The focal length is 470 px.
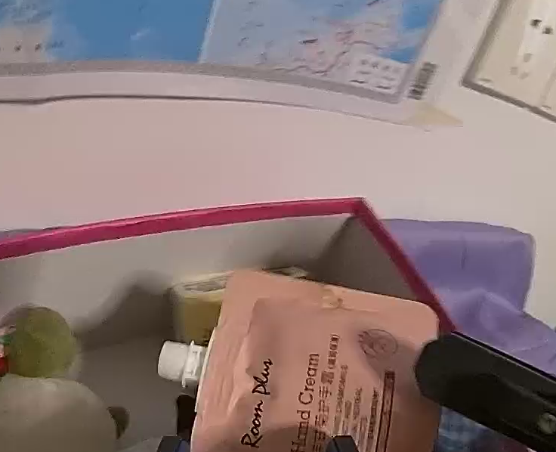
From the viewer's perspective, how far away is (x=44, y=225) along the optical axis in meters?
0.242

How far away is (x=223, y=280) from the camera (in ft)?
0.788

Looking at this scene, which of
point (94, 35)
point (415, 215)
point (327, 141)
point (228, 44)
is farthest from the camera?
point (415, 215)

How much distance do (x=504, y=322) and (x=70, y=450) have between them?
391 millimetres

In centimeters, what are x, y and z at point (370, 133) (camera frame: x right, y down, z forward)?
(5.9, -6.1, 29.7)

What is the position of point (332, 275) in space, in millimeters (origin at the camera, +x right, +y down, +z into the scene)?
(32, 29, 274)

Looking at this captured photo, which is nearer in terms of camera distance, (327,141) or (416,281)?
(416,281)

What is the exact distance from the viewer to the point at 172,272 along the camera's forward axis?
221 millimetres

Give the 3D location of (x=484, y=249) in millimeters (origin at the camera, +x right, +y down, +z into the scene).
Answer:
(190, 15, 401)

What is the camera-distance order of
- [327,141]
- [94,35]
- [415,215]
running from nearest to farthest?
[94,35], [327,141], [415,215]

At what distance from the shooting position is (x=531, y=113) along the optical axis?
0.333 meters

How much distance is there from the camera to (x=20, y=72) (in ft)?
0.605

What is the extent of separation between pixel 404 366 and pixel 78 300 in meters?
0.147

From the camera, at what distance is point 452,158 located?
338 millimetres

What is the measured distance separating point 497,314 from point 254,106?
0.313 meters

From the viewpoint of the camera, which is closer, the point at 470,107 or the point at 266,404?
the point at 266,404

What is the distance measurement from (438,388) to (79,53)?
199mm

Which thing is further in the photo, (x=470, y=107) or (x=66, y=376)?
(x=470, y=107)

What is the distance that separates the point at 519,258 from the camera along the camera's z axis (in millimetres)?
435

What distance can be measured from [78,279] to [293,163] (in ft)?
0.491

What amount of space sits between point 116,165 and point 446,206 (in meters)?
0.264

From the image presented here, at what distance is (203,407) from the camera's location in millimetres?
125

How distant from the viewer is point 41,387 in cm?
15.5
